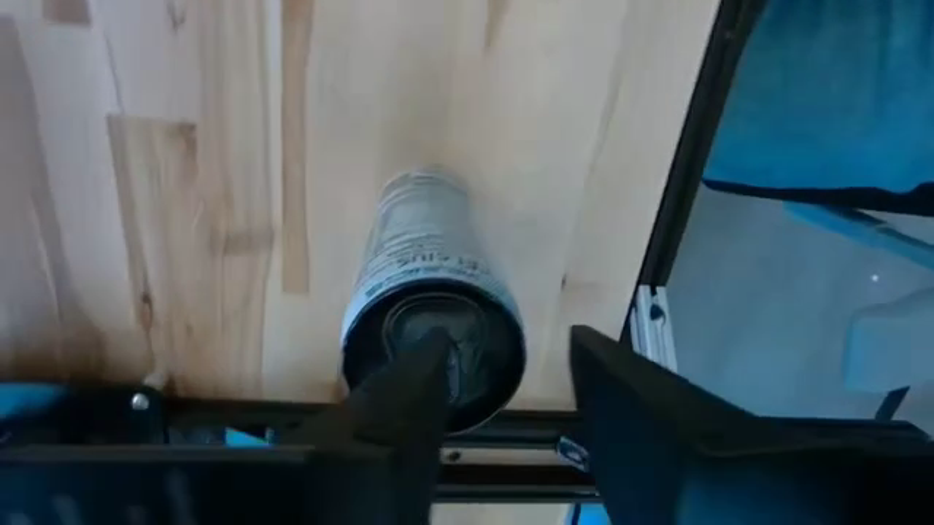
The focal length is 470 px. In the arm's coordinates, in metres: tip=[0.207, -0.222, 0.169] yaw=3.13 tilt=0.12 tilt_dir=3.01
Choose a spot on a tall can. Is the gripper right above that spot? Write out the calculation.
Tall can: pixel (429, 285)
Going straight down, the gripper lands at: (495, 301)
Offset right in the image ≈ -0.019 m
Offset up in the image ≈ 0.006 m
Image right, in the arm's axes = (cos(yaw), sin(yaw)) = (cos(3.13), sin(3.13)) = (-1.000, 0.012)
Image up, in the arm's axes = (-sin(yaw), cos(yaw)) = (-0.012, -1.000)
Move = offset right · image right + offset up · image up = -0.019 · (-1.000, 0.012) + 0.006 · (-0.012, -1.000) = (0.019, -0.006) m
Target = tip + move = (0.207, -0.222) + (0.019, -0.006) = (0.226, -0.228) m
Distance to move = √(0.019² + (-0.006)²) = 0.01992 m
Lined up (within 0.02 m)? 0.01992 < 0.02, so yes
